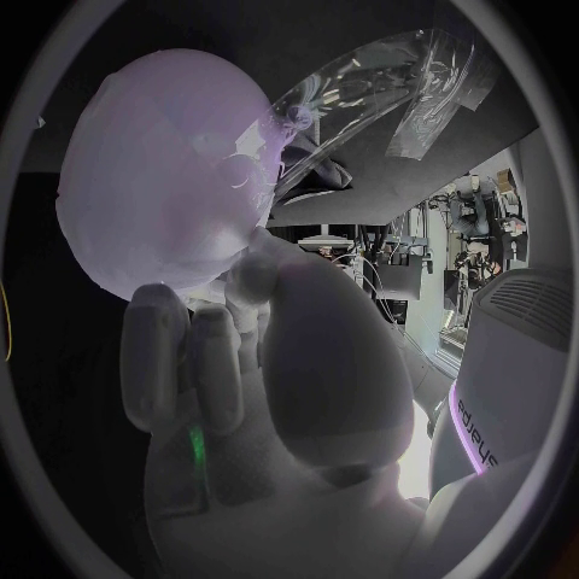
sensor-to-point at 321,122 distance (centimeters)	14
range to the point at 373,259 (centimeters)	72
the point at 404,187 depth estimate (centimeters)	25
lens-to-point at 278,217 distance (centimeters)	56
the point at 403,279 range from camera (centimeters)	121
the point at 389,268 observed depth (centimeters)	126
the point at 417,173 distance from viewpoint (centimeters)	19
